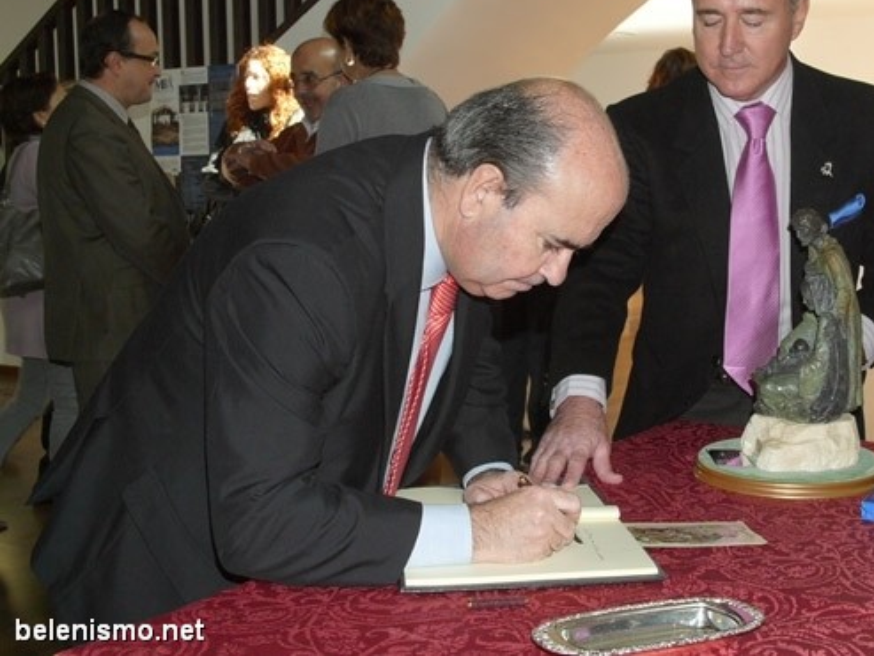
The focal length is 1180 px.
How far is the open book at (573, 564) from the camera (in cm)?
129.1
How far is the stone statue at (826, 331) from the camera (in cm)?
170.5
